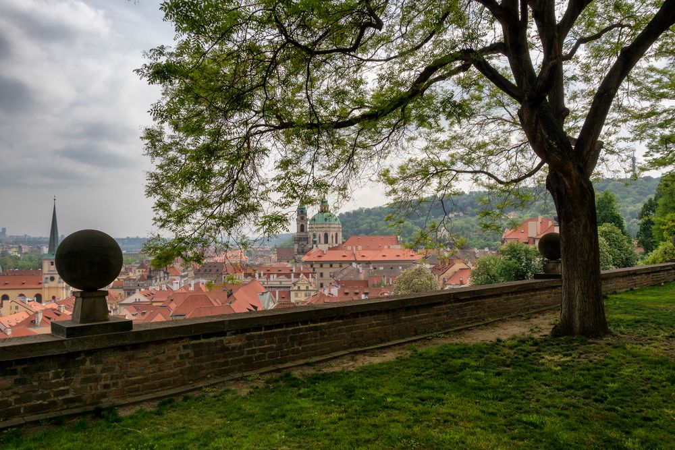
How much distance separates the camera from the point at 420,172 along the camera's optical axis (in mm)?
9609

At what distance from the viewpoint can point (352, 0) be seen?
5840 millimetres

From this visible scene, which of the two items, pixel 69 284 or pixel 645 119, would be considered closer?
pixel 69 284

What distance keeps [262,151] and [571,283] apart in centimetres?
550

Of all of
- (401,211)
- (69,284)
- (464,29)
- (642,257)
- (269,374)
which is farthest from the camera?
(642,257)

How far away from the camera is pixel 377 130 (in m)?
8.05

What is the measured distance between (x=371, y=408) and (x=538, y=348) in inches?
143

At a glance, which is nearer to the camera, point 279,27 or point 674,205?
point 279,27

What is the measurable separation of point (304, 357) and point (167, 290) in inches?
1988

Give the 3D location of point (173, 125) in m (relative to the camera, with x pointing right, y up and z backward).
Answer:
(-2.40, 1.46, -6.26)

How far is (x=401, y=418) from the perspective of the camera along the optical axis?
3.95 m

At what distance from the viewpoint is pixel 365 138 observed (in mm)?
8141

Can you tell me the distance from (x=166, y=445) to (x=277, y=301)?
65191mm

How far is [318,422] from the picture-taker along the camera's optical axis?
3.93 meters

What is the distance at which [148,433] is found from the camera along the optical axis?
3.78 m

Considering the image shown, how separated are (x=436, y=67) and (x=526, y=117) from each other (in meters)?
1.82

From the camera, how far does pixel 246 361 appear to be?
553 cm

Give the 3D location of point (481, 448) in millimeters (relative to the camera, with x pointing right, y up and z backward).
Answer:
(1135, -1760, -3357)

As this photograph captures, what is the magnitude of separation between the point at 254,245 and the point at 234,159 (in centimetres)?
142

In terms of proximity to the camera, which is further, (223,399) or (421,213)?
(421,213)

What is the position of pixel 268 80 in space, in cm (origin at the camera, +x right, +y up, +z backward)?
(-107, 225, -663)

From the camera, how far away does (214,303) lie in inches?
1379

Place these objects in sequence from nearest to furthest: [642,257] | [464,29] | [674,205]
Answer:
[464,29] → [674,205] → [642,257]
